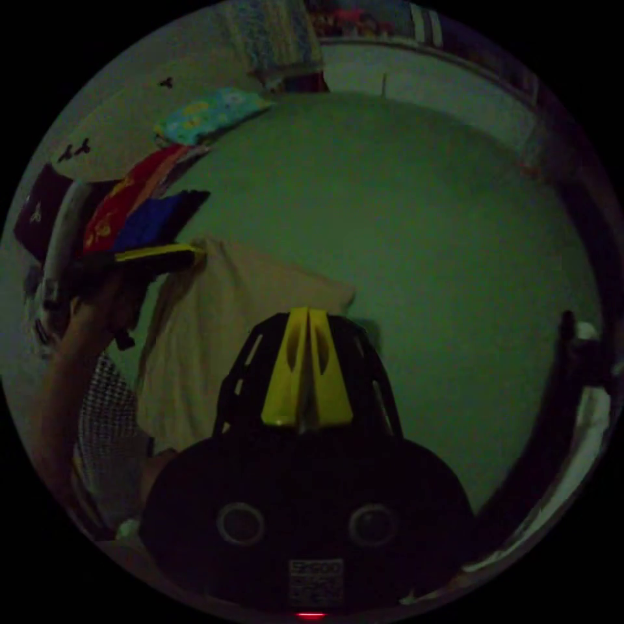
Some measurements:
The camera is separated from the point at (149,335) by 0.230 m.
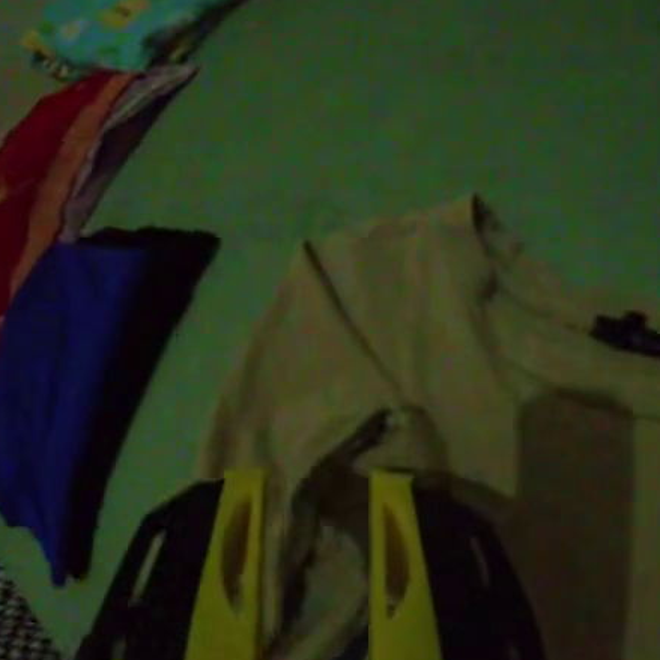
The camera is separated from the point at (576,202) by 0.232 m.
